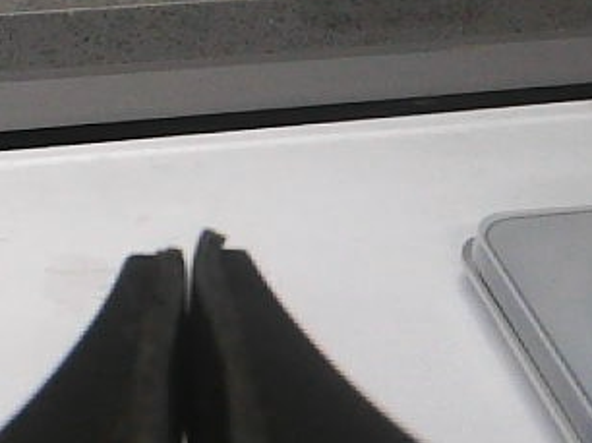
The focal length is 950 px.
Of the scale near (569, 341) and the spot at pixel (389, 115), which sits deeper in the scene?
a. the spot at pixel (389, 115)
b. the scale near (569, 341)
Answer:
a.
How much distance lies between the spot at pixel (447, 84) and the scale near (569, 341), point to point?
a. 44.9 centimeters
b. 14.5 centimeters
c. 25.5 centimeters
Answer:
c.
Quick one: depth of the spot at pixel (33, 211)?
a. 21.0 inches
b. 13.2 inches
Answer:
a.
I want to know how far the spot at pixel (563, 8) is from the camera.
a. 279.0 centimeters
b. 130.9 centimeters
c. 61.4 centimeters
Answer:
c.
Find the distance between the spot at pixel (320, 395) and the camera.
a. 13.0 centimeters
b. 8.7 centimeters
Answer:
b.
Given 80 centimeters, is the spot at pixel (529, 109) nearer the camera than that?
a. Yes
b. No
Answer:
a.
